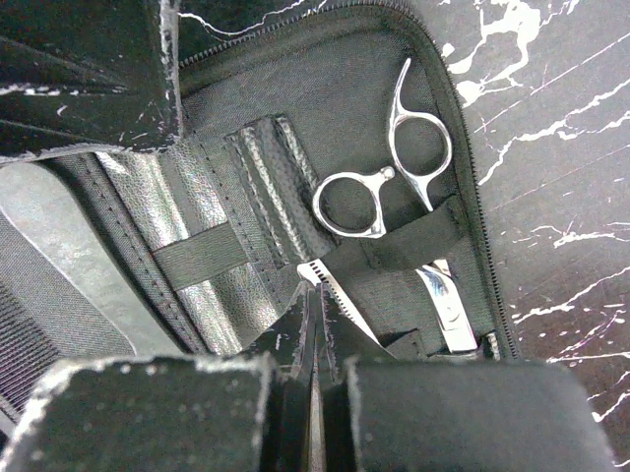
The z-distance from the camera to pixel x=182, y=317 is 15 centimetres.
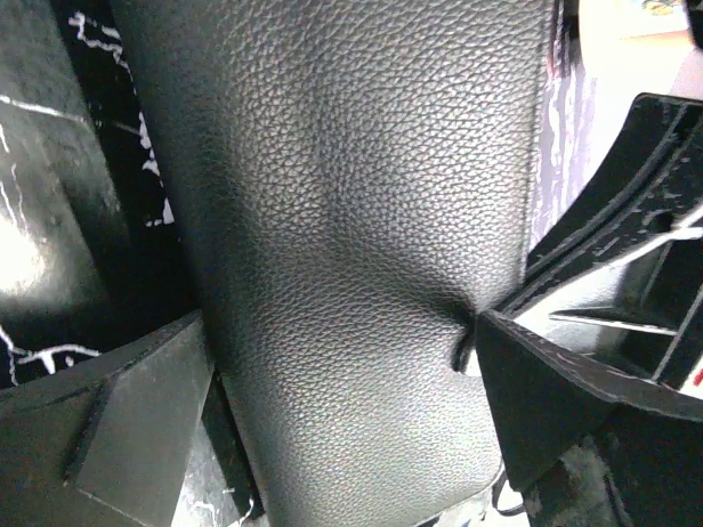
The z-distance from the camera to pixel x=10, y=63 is 10 centimetres.
